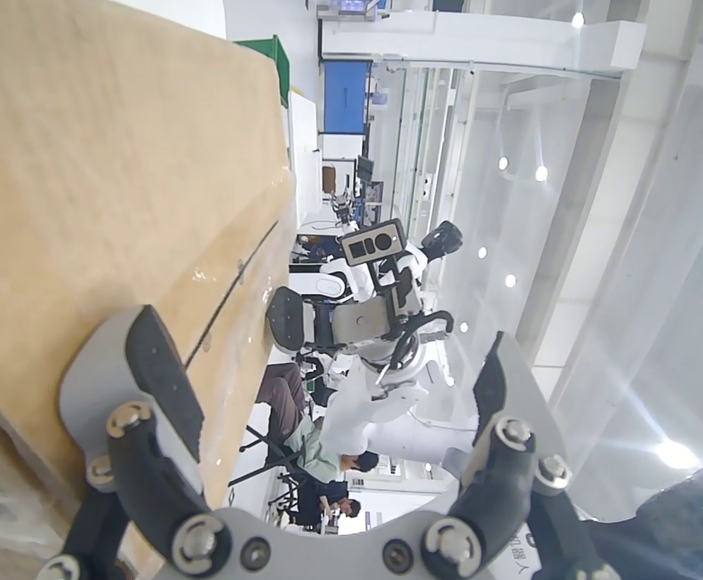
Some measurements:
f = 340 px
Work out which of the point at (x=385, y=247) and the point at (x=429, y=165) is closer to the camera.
The point at (x=385, y=247)
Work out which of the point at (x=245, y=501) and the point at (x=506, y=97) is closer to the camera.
The point at (x=245, y=501)
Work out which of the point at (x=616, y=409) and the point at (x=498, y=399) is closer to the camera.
The point at (x=498, y=399)
